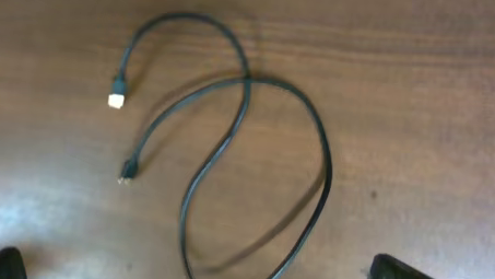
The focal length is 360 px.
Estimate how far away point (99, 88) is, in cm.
39.8
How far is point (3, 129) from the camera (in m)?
0.449
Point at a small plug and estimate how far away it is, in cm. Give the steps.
Pixel: (116, 100)
Edge pixels: (115, 107), (119, 79)
Size in pixels = sqrt((119 - 115)**2 + (107 - 79)**2) = 28 px
True size ~ 3.1 cm
Distance from the camera = focal length * true size / size in pixels = 360 * 3.1 / 28 = 39.9 cm
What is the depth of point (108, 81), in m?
0.394
